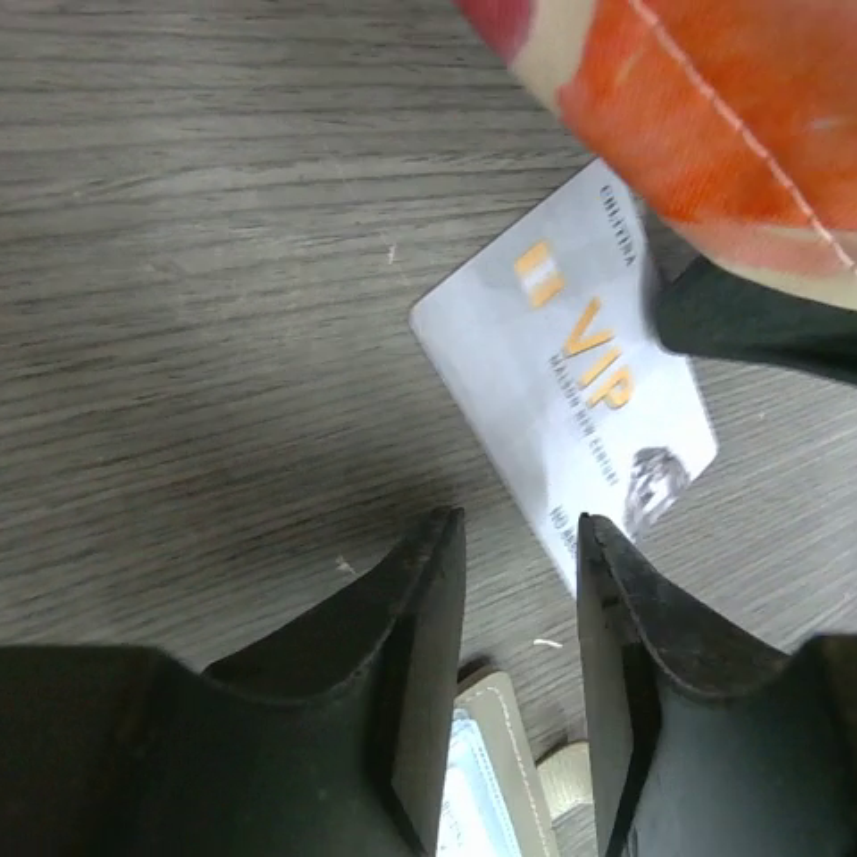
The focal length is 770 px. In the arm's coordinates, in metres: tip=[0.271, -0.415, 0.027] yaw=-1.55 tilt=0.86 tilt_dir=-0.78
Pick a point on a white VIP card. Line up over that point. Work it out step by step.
White VIP card: at (577, 397)
Where the gripper would land: (486, 510)
Offset right in the picture ≈ 0.023 m
Offset up in the picture ≈ 0.020 m
Picture right, in the arm's axes = (cos(yaw), sin(yaw)) = (cos(-1.55), sin(-1.55)) = (0.021, -1.000)
Picture up, in the arm's axes = (-sin(yaw), cos(yaw)) = (1.000, 0.021)
Move = offset right * picture right + offset up * picture up = 0.023 * (0.021, -1.000) + 0.020 * (1.000, 0.021) = (0.020, -0.023) m
Goal = tip + move = (0.271, -0.415) + (0.020, -0.023) = (0.291, -0.438) m
Distance to move = sqrt(0.020^2 + (-0.023)^2) = 0.030 m
Lined up before moving (within 0.02 m)? 0.030 >= 0.02, so no
